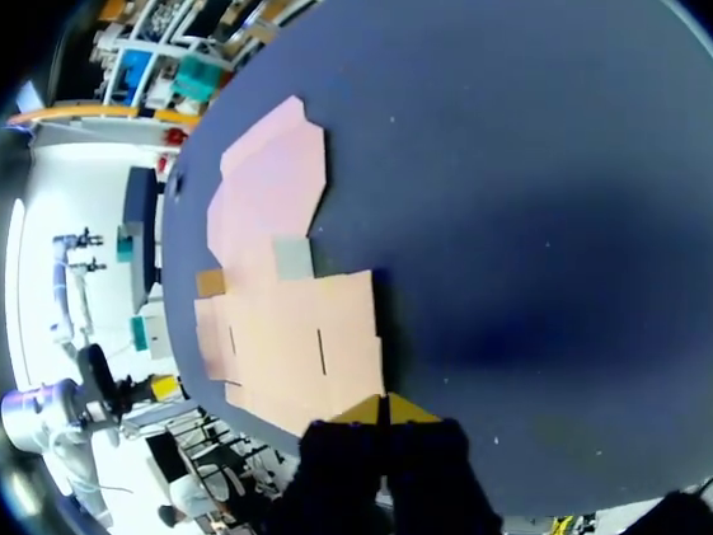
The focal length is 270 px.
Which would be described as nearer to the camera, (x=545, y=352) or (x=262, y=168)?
(x=545, y=352)

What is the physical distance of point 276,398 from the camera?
29.2 cm

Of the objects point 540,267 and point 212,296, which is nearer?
point 540,267

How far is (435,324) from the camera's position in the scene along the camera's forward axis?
0.17 metres

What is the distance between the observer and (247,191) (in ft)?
1.04

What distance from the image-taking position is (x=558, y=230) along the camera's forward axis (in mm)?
125

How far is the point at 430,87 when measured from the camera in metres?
0.17

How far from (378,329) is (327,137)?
0.18m

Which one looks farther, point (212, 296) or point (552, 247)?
point (212, 296)

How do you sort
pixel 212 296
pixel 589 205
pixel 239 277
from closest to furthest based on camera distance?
pixel 589 205 → pixel 239 277 → pixel 212 296

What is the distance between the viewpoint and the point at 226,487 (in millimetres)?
1455

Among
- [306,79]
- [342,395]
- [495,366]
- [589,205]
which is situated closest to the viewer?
[589,205]

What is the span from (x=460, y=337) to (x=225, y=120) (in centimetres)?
50.9

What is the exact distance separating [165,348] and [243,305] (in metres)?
2.68

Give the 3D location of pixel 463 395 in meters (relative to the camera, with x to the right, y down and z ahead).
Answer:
(0.074, 0.090, 0.161)

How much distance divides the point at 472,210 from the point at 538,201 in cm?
4.5

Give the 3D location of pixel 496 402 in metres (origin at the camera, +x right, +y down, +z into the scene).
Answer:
(0.094, 0.091, 0.146)

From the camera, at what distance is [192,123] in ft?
2.54

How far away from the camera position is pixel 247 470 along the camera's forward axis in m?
1.84

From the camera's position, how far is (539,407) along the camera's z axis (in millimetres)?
127

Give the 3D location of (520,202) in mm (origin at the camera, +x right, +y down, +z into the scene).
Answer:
(100, -43, 139)

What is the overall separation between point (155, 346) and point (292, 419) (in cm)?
272.2

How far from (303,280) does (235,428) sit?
0.37 m
